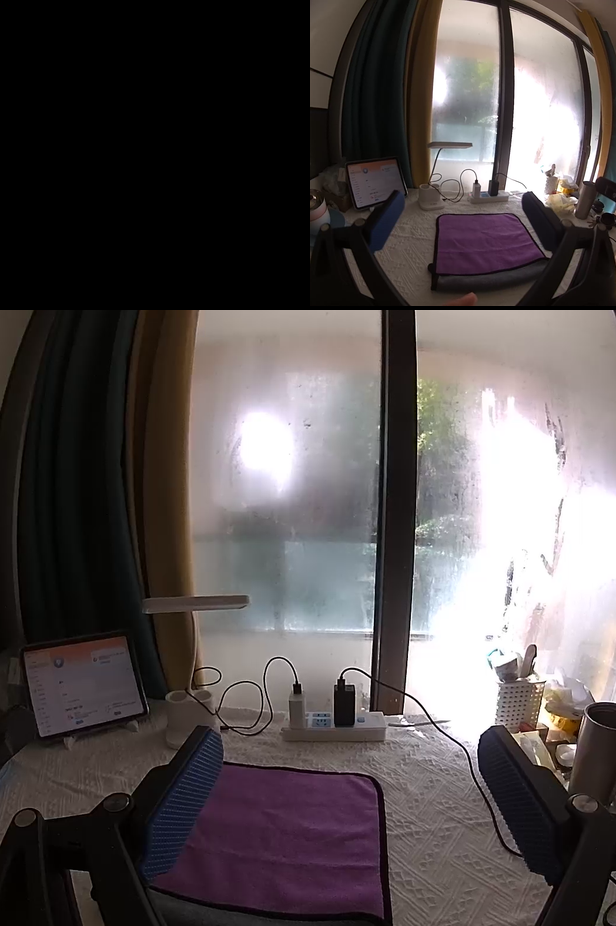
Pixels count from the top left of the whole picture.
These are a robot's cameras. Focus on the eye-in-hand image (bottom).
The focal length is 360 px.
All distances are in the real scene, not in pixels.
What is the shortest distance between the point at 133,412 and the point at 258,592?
485 mm

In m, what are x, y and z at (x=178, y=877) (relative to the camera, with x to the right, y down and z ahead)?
(-0.150, 0.278, 0.302)

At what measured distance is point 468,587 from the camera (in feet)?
2.481

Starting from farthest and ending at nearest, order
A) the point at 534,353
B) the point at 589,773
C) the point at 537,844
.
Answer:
the point at 534,353
the point at 589,773
the point at 537,844

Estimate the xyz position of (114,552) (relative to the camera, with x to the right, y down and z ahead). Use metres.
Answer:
(-0.379, -0.127, 0.625)

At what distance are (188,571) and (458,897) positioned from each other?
0.656m

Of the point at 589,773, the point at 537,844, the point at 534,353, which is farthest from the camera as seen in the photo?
the point at 534,353

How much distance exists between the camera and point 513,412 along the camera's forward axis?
660 millimetres

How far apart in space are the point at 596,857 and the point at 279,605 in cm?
79.4

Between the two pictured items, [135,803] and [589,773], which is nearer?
[135,803]

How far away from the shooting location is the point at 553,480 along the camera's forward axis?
0.688 m

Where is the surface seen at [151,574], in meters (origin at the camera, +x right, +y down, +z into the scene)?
(-0.305, -0.085, 0.652)

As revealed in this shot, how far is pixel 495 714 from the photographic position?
57.2 centimetres

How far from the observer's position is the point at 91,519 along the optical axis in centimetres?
64.4

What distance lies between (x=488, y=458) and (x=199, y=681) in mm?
796

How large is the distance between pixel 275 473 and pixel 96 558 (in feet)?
1.413

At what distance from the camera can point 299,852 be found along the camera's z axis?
355 millimetres

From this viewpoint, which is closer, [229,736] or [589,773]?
[589,773]

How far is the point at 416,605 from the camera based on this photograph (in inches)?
30.36

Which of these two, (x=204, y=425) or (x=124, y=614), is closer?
(x=124, y=614)

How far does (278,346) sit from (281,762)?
0.898 metres

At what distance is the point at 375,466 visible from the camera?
0.748m

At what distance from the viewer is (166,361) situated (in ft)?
1.747
